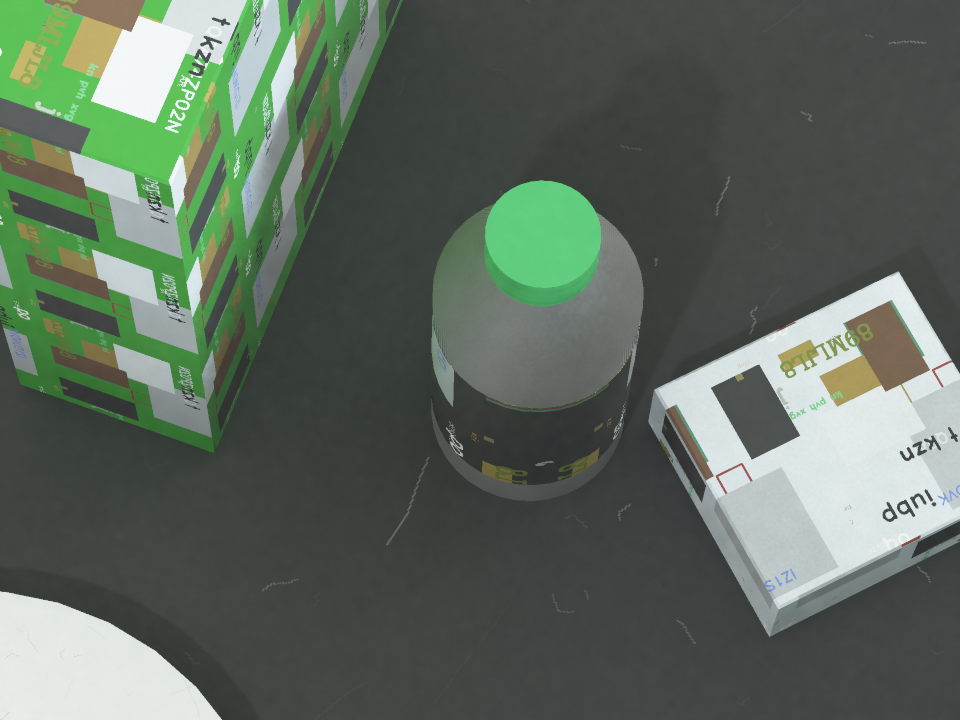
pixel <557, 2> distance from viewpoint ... 1093 millimetres
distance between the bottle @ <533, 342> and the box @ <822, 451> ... 115 millimetres
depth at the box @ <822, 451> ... 1012 millimetres
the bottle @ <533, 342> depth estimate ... 939 millimetres
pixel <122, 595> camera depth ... 1025 millimetres
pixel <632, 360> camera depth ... 980 millimetres
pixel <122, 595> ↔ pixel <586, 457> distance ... 139 millimetres
